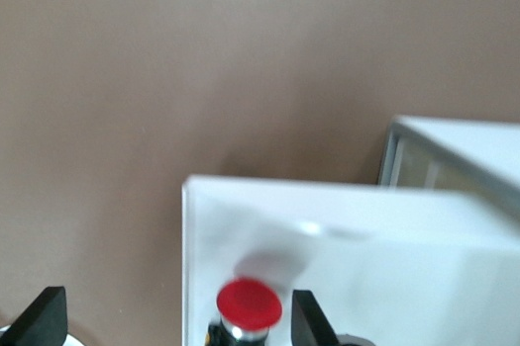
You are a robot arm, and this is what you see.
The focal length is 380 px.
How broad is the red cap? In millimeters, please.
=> 33 millimeters.
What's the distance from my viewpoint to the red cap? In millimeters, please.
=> 223 millimeters.
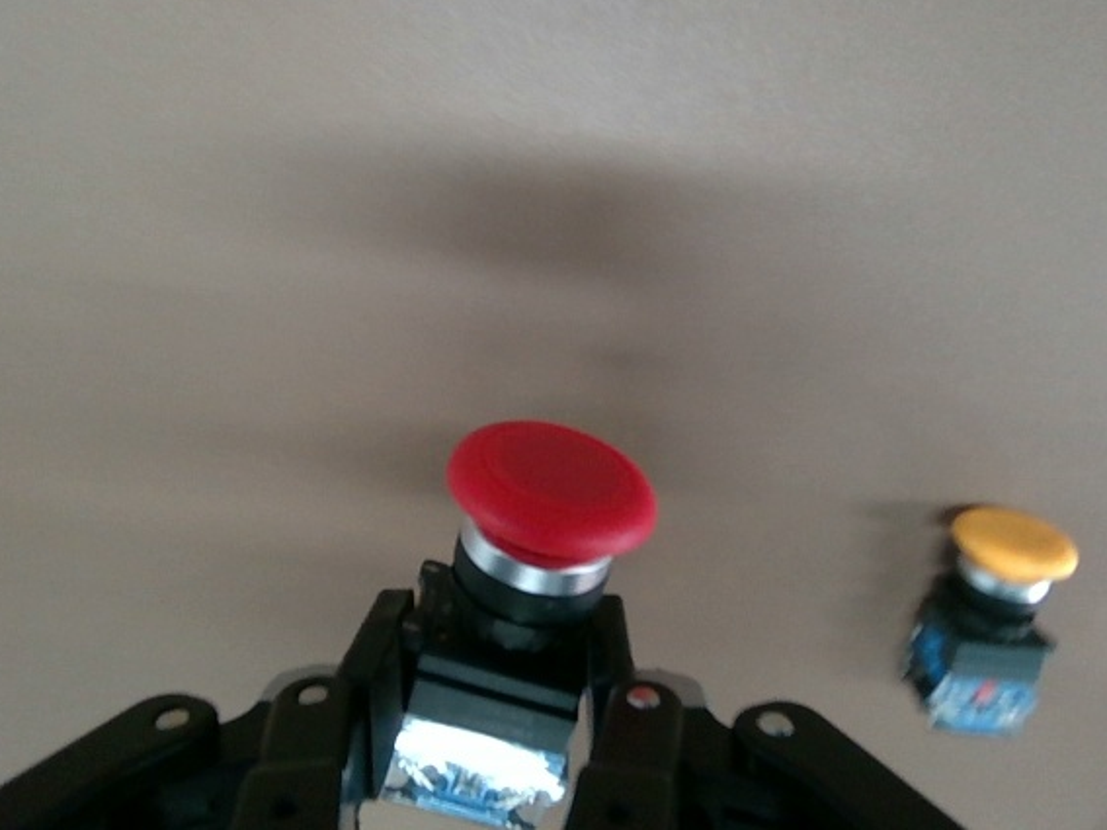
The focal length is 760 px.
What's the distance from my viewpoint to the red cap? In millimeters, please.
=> 135 millimeters.
